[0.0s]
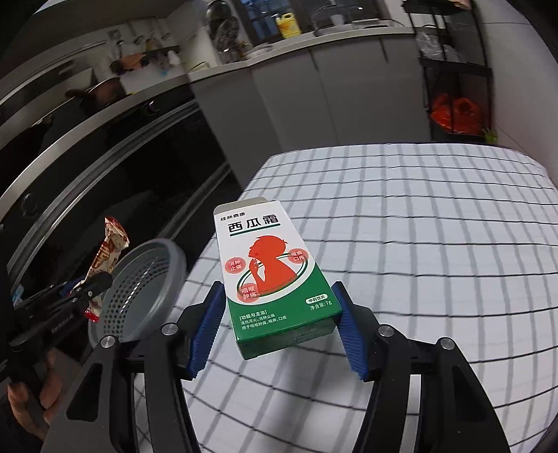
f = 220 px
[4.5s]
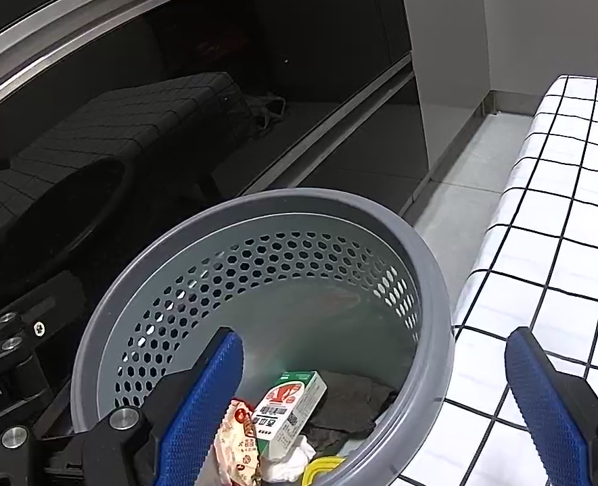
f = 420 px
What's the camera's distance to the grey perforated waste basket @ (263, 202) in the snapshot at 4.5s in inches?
Close to 13.7 in.

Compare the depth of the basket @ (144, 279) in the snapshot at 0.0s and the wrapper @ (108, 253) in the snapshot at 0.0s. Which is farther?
The basket lies farther out.

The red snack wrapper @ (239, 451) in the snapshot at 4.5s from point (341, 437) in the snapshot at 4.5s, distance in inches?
Around 4.6 in, point to point.

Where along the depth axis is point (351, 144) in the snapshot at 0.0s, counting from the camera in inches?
About 44.8 in from the camera.

